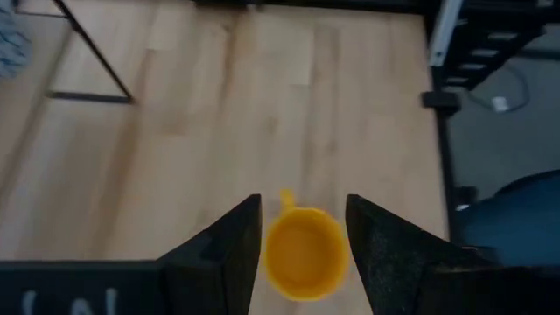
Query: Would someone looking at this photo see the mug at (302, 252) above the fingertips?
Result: No.
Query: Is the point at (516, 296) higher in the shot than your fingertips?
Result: No.
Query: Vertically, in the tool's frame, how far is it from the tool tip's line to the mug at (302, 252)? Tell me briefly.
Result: Jog 6.2 inches down.
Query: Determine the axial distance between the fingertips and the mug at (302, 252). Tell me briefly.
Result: The mug at (302, 252): 6.9 inches.
